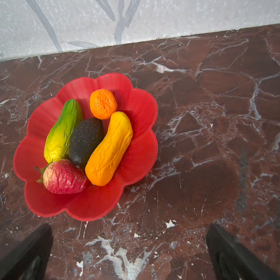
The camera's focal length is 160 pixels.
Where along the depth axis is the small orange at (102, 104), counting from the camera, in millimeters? Approx. 276 millimeters.
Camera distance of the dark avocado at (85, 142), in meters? Approx. 0.262 meters.
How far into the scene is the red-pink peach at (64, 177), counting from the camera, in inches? Approx. 9.3 inches.
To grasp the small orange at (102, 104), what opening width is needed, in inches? Approx. 1.9 inches.
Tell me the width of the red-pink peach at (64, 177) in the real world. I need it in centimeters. Approx. 6.2 centimeters.
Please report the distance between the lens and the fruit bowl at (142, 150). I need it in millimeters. Approx. 249 millimeters.
